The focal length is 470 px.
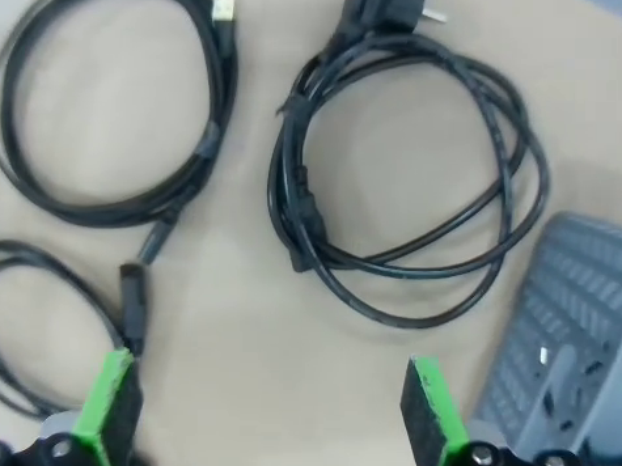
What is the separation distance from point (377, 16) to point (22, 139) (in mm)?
239

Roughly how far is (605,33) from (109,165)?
1.085ft

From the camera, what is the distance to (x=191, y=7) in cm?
24.8

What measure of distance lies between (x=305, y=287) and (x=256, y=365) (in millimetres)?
66

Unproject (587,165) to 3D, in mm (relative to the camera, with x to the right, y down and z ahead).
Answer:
(178, -44, 271)

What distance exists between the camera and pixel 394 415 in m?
0.315

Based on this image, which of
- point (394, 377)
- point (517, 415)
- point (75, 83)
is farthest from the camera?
point (394, 377)

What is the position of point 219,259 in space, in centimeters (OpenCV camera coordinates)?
(-5.7, 1.6, 29.2)

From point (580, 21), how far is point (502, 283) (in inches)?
7.10

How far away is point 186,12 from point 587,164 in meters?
0.268

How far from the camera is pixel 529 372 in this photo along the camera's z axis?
0.817ft

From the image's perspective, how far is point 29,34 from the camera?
0.253 meters

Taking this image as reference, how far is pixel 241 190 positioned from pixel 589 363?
0.211 m

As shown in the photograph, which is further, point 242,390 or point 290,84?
point 242,390

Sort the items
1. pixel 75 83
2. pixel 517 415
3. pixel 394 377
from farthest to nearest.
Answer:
pixel 394 377
pixel 75 83
pixel 517 415

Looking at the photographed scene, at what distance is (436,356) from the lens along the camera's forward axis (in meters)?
0.304

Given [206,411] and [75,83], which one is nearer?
[75,83]

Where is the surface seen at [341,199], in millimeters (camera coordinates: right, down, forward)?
(18, -20, 281)

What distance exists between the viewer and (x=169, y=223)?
272 mm

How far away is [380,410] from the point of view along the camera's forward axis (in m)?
0.314

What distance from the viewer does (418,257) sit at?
0.288 metres

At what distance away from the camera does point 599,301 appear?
19.6cm

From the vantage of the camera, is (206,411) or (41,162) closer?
(41,162)
